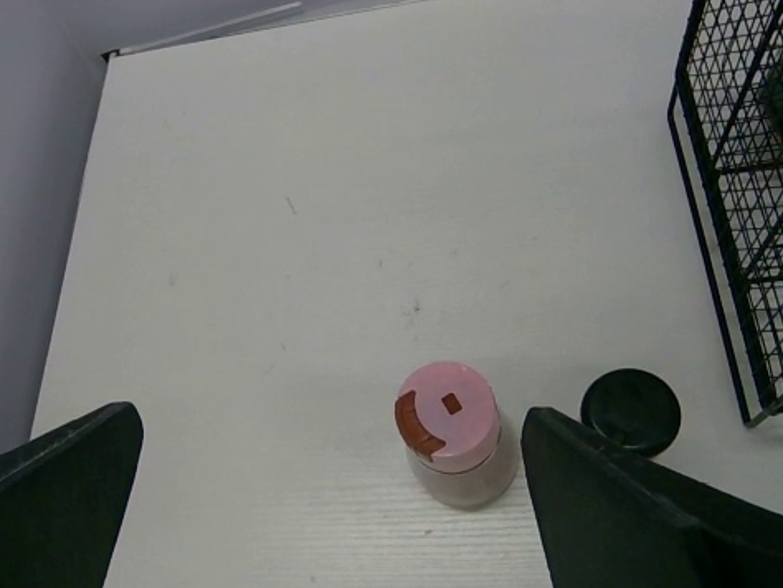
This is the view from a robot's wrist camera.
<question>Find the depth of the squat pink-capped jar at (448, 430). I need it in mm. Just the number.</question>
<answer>290</answer>
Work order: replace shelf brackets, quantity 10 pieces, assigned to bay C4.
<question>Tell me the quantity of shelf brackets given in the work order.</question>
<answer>The work order lists 10 pieces.</answer>
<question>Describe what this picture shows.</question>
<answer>Two dark gripper fingers reach over a white surface with a small pink-topped container, a round black object and part of a black wire mesh basket.</answer>
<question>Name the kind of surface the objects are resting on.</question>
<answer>A white, lightly marked tabletop</answer>
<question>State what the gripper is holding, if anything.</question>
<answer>Nothing; its fingers are open</answer>
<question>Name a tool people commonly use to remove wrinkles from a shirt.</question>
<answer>A clothes iron</answer>
